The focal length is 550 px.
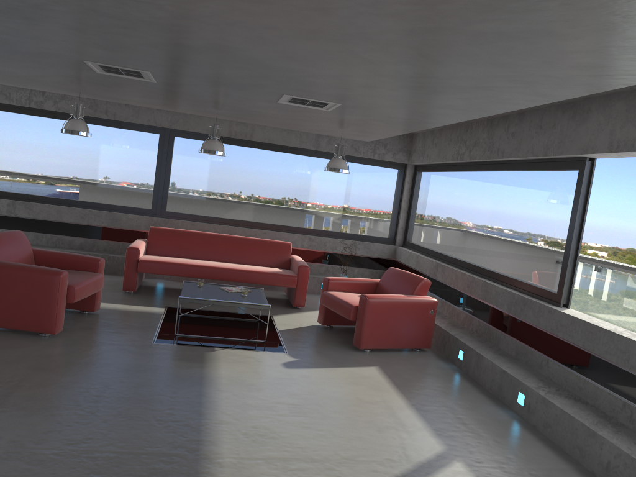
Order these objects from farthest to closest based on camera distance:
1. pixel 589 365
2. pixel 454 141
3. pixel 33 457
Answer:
pixel 454 141, pixel 589 365, pixel 33 457

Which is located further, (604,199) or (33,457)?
(604,199)

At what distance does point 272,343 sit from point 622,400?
11.5 feet

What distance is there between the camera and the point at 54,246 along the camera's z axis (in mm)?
8949

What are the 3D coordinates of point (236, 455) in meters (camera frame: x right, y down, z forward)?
(-0.54, 1.43, 3.63)

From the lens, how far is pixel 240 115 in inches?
292

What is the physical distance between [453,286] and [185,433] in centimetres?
470

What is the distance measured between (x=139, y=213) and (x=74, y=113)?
2291 millimetres

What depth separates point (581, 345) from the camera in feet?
16.2

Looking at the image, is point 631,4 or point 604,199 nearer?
point 631,4

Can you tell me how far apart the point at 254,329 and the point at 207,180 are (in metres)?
3.58

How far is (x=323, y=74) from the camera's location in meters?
4.04

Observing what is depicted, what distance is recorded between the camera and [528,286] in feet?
19.9

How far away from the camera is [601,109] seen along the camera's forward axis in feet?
16.5

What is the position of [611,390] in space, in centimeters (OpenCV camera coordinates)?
(240, 125, 451)

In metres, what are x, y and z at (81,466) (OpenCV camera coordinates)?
(-1.40, 1.35, 3.26)

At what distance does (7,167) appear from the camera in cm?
882

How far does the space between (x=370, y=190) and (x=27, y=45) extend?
6.44 m

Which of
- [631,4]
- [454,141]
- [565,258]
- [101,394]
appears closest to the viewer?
[631,4]

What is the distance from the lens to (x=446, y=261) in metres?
8.13

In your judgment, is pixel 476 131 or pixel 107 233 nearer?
pixel 476 131

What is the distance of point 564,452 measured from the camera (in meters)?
4.38

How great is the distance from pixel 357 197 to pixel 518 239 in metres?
3.92
